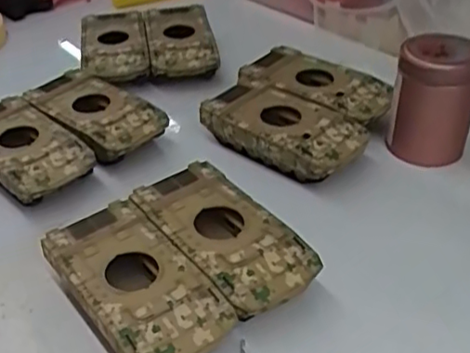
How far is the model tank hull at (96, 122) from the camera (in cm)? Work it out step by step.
Edge pixels: (23, 94), (169, 122)
Real size ≈ 9.7 cm
Size in the image = sqrt((169 - 23)^2 + (122 - 94)^2) = 149 px
Focal length ≈ 630 px
Distance = focal length * real size / size in the image = 630 * 9.7 / 149 = 41.0 cm
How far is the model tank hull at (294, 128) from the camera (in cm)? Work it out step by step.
Edge pixels: (206, 99), (345, 164)
Real size ≈ 9.3 cm
Size in the image = sqrt((345 - 206)^2 + (164 - 99)^2) = 153 px
Distance = focal length * real size / size in the image = 630 * 9.3 / 153 = 38.3 cm
